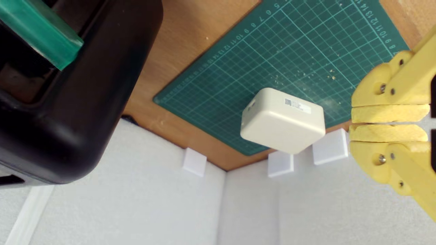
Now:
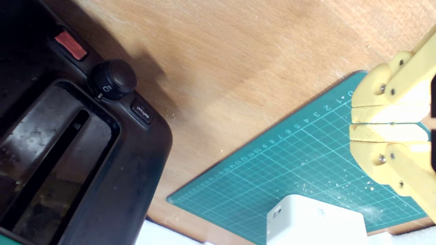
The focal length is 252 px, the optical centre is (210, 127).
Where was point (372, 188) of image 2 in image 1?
[333, 77]
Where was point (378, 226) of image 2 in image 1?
[335, 121]
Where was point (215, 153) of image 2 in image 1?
[200, 42]
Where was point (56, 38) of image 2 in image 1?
out of view
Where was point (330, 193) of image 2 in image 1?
[298, 84]
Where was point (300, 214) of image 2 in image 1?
[271, 101]
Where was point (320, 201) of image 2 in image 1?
[289, 94]
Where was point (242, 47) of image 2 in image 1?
out of view
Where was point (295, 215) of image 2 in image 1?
[266, 102]
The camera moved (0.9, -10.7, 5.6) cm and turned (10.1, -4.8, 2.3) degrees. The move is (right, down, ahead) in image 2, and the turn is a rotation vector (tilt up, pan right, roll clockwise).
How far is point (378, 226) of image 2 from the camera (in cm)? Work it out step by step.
Same point in image 1: (335, 121)
Lens distortion: small
Corrected for the turn = (335, 121) rotated by (-10.1, 4.8, -2.3) degrees = (365, 161)
Shift in y = 161 - 226 = -65 px
Pixels from centre = 161 - 127 = 34 px
Depth = (focal length × move down - pixels from centre × move ahead) / shift = (252 × (-10.7) - 34 × 5.6) / (-65) = (-2696.4 - 190.4) / (-65) = -2886.8 / (-65) = 44.4 cm
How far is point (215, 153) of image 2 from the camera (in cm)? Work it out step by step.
Same point in image 1: (200, 42)
Lens distortion: small
Corrected for the turn = (200, 42) rotated by (-10.1, 4.8, -2.3) degrees = (219, 89)
Shift in y = 89 - 153 = -64 px
Pixels from centre = 89 - 127 = -38 px
Depth = (focal length × move down - pixels from centre × move ahead) / shift = (252 × (-10.7) - (-38) × 5.6) / (-64) = (-2696.4 - (-212.8)) / (-64) = -2483.6 / (-64) = 38.8 cm
